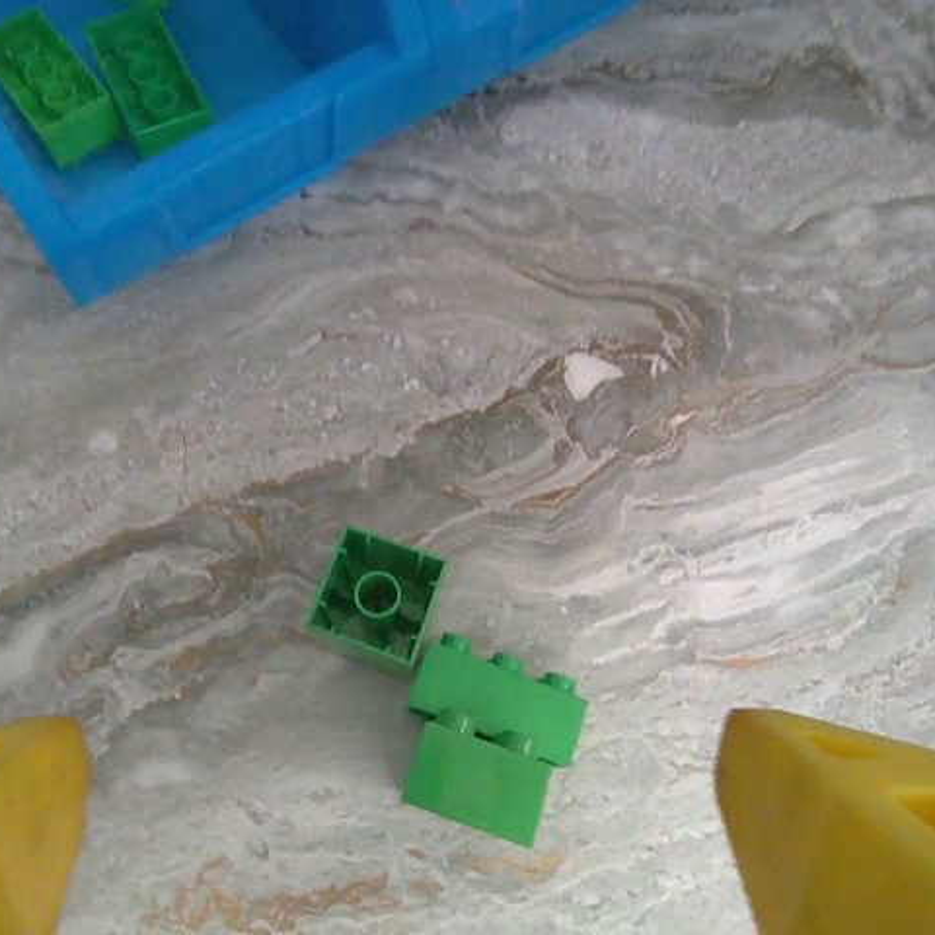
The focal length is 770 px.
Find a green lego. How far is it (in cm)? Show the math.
Location: (34, 63)
Edge pixels: (19, 108), (82, 63)
Size in the image = sqrt((82 - 19)^2 + (108 - 63)^2) = 77 px
True size: about 3.1 cm
Distance = focal length * true size / size in the image = 770 * 3.1 / 77 = 31.0 cm
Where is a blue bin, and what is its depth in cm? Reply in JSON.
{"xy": [328, 98], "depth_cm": 25.8}
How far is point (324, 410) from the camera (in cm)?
28.0
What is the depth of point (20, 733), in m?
0.084
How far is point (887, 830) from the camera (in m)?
0.062
